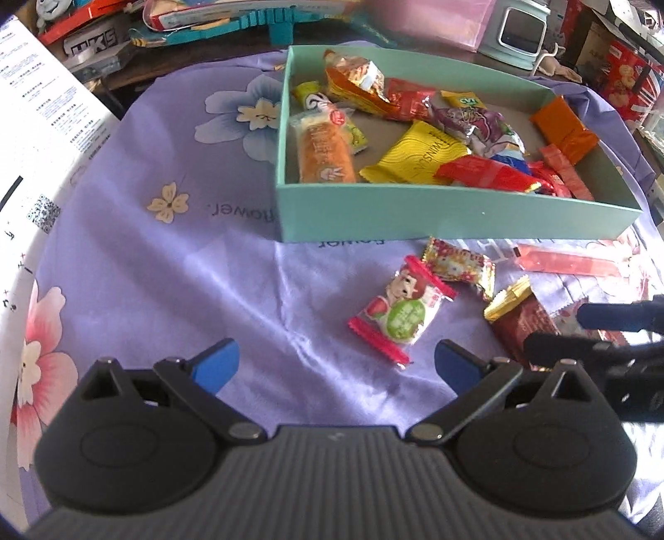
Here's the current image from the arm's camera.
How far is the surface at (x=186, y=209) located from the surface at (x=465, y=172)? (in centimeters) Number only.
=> 21.9
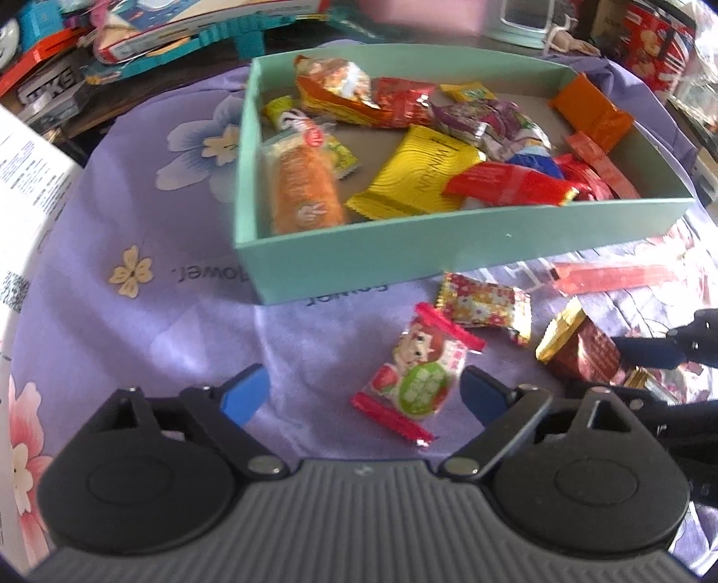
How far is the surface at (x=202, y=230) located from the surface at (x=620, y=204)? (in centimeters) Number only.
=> 28.8
